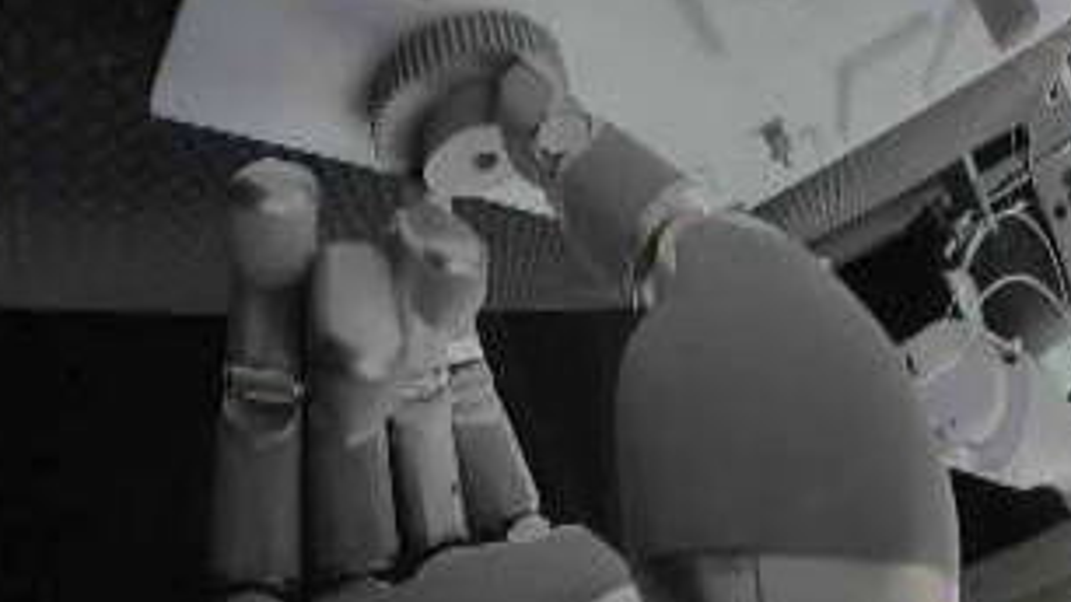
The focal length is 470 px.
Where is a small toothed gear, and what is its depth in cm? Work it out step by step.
Pixel: (439, 85)
Opposite edges: (374, 137), (534, 23)
Apparent size = √((534 − 374)² + (137 − 23)²) = 196 px
Real size ≈ 5.0 cm
Depth = focal length × real size ÷ apparent size = 470 × 5.0 ÷ 196 = 12.0 cm
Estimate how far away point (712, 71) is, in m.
0.17
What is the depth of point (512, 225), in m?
0.26
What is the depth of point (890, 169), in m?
0.46
